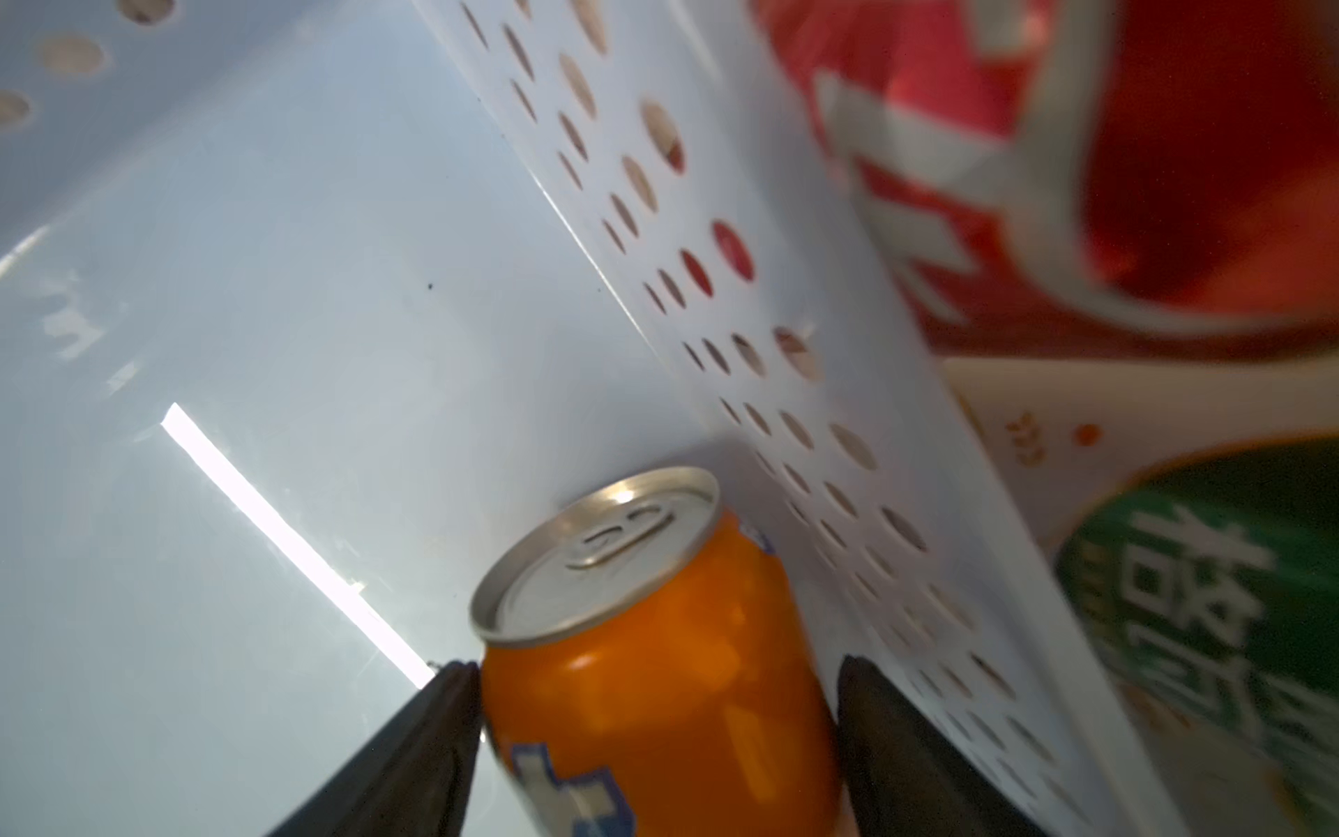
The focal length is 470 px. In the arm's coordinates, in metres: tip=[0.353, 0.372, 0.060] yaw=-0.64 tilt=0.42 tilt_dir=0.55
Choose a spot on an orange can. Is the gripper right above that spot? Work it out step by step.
Orange can: pixel (644, 623)
Spot straight below the gripper: (662, 684)
Offset right in the image ≈ -0.005 m
Offset up in the image ≈ 0.022 m
Image right, in the arm's axes = (cos(yaw), sin(yaw)) = (cos(-0.64), sin(-0.64)) = (0.802, -0.597)
Image up, in the arm's axes = (-sin(yaw), cos(yaw)) = (0.597, 0.802)
Move = offset right × image right + offset up × image up = -0.005 × (0.802, -0.597) + 0.022 × (0.597, 0.802) = (0.009, 0.021) m
Goal = tip + move = (0.353, 0.372) + (0.009, 0.021) = (0.362, 0.393) m
Length of the move = √(0.009² + 0.021²) = 0.023 m
Lined up (within 0.02 m)? 0.023 ≥ 0.02, so no
